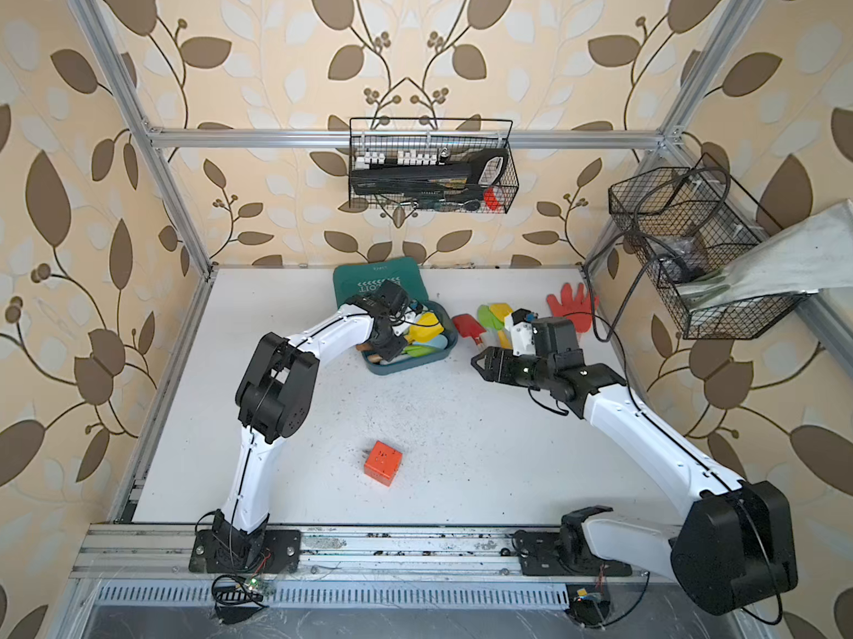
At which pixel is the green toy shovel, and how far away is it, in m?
(484, 311), 1.121 m
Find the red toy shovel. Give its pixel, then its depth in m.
(465, 323), 1.095 m
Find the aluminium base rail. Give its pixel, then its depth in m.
(417, 553), 0.765 m
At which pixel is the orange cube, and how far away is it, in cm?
(383, 464), 80.9 cm
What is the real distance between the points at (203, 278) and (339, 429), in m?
0.68
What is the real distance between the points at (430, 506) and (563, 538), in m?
0.24
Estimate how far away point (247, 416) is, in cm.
58.1
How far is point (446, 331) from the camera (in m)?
1.06
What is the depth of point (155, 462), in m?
0.88
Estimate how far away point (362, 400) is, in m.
0.96
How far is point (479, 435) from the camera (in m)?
0.90
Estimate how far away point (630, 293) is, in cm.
74.8
